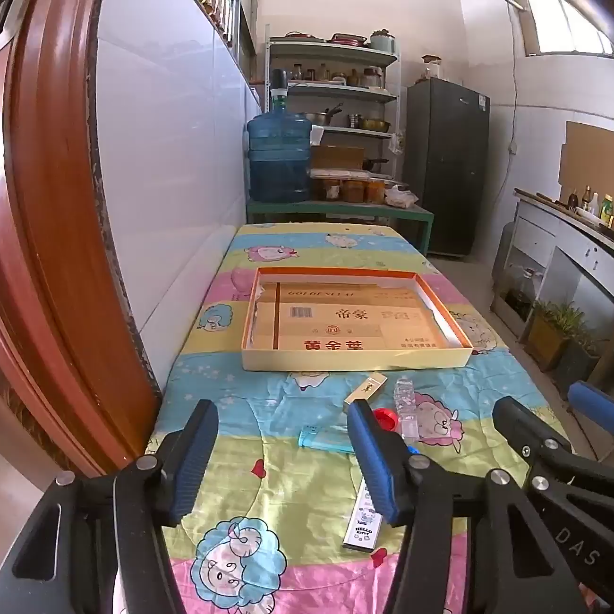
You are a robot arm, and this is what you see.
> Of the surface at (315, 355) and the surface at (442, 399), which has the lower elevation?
The surface at (442, 399).
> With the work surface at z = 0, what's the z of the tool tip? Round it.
5 inches.
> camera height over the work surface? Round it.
10 inches.
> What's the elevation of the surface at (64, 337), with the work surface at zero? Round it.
5 inches.
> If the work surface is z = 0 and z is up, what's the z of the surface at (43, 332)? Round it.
6 inches.
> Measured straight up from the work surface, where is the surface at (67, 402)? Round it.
3 inches.
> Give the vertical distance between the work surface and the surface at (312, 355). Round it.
1 inch.
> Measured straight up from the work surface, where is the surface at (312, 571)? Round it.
0 inches.
